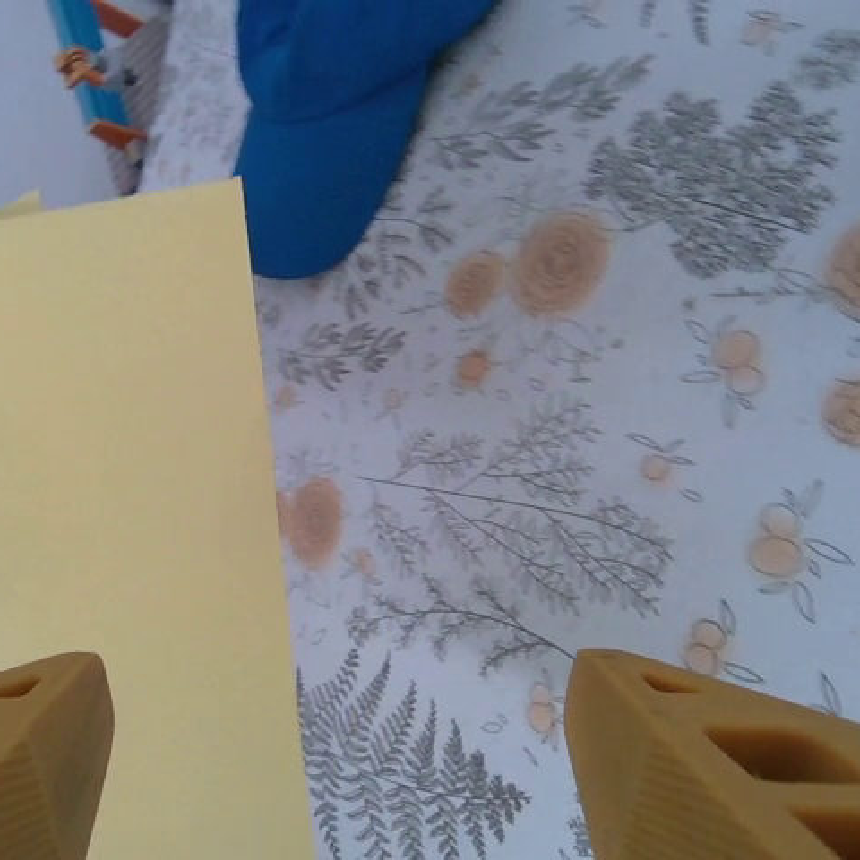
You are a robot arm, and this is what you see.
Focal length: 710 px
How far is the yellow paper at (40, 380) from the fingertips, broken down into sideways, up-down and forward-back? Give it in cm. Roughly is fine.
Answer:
left by 6 centimeters; up by 1 centimeter; forward by 7 centimeters
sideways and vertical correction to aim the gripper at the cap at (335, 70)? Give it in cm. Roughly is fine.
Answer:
left by 0 centimeters; up by 8 centimeters
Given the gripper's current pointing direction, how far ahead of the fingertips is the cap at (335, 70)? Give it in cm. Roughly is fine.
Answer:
30 centimeters
